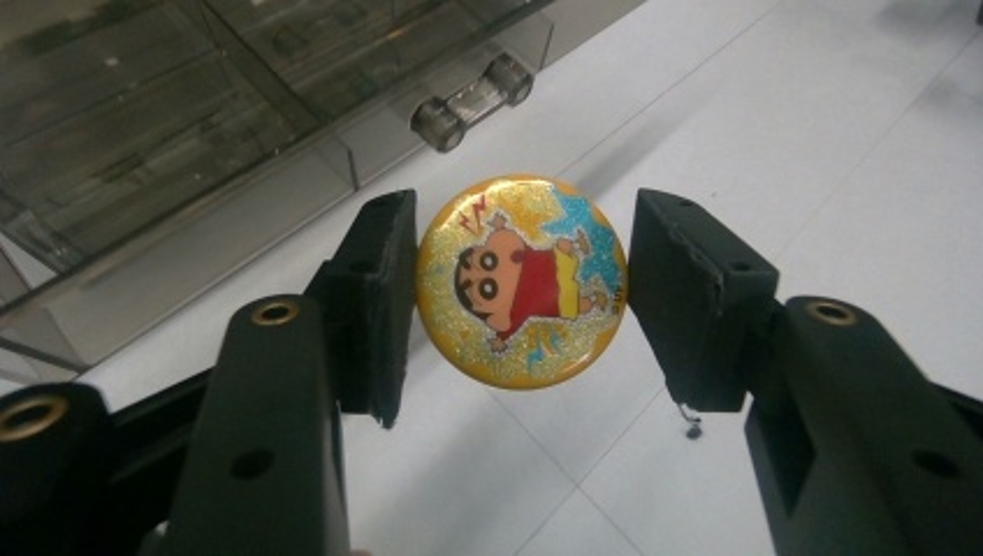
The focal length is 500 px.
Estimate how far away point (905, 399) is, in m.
0.059
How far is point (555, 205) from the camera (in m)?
0.104
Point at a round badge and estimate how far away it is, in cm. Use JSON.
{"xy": [520, 262], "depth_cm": 10.1}
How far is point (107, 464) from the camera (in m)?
0.061
